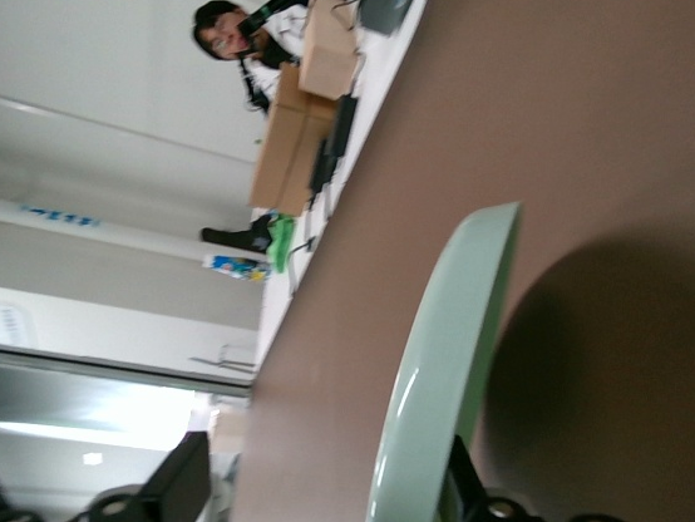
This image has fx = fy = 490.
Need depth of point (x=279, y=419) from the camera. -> about 87.8 cm
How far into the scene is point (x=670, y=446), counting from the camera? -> about 16.9 cm
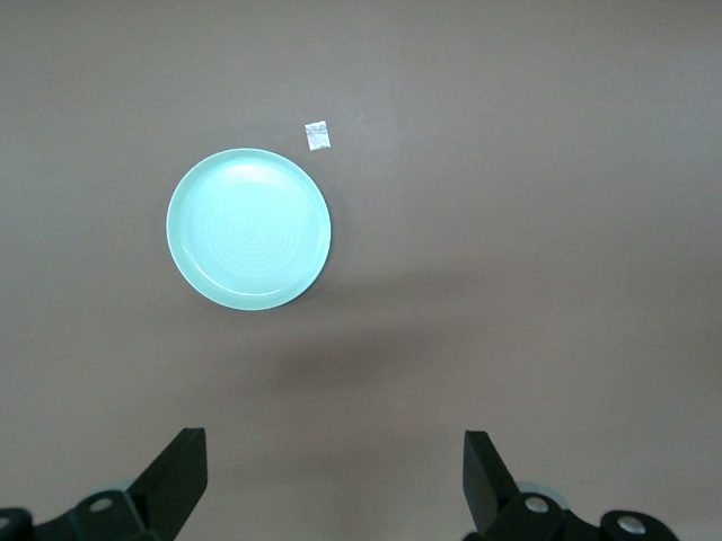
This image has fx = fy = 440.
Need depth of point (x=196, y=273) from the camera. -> about 50.9 cm
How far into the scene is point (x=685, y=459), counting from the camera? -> about 61.0 cm
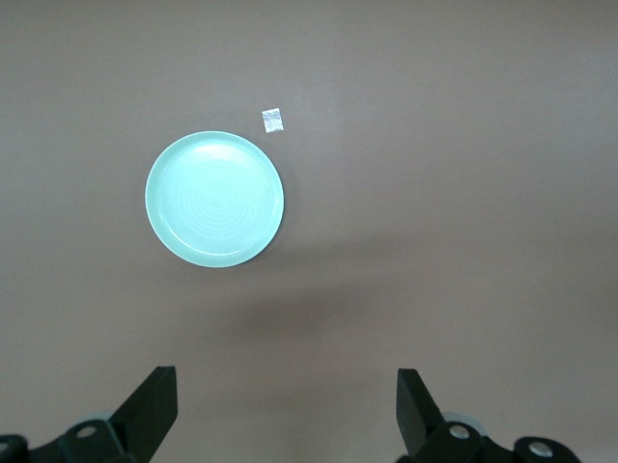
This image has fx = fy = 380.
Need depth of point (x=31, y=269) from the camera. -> about 51.7 cm
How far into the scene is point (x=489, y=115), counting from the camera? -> about 52.8 cm
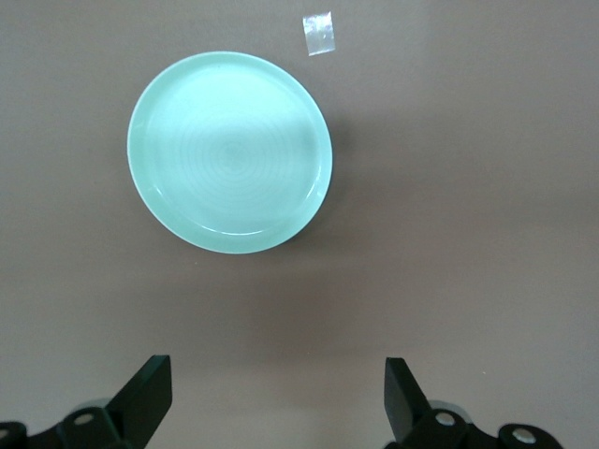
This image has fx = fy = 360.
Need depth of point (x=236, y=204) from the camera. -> about 36.2 cm
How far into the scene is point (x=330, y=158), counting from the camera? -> about 33.7 cm
